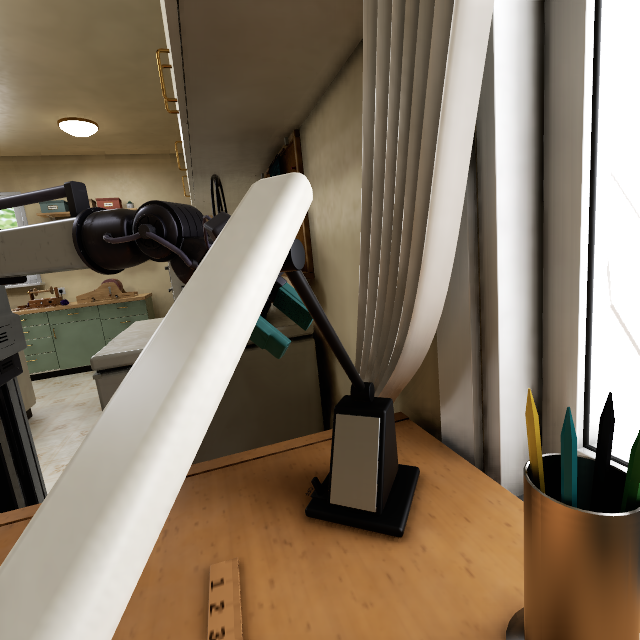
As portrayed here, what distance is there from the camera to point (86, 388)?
141.20 inches

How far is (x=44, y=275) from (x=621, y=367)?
5633mm

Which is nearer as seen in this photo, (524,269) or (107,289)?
(524,269)

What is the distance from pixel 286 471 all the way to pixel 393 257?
34.1 centimetres

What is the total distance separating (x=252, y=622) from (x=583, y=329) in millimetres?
458

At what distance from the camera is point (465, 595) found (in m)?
0.310

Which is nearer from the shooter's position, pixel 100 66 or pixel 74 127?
pixel 100 66

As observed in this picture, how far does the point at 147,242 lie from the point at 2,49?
310.5cm

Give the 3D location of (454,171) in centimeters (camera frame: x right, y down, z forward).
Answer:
(14.5, -16.0, 39.0)

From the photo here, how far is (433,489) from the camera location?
448 millimetres

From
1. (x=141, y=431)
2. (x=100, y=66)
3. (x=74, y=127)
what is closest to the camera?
(x=141, y=431)

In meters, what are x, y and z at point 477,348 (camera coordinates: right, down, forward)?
(0.210, 0.038, 0.481)

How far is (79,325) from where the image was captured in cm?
407.6

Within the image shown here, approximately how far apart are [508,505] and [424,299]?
254 mm

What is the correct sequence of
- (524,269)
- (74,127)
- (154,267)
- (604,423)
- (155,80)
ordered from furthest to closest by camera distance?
(154,267), (74,127), (155,80), (524,269), (604,423)

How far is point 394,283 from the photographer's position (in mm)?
527

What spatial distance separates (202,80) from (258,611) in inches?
34.31

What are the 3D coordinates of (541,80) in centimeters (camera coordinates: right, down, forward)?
(25.7, -27.8, 41.9)

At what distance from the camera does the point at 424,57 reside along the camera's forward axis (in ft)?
1.287

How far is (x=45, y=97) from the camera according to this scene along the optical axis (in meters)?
2.947

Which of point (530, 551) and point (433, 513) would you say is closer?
point (530, 551)

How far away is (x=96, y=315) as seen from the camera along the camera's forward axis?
4.115 meters

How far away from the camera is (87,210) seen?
43.3 cm
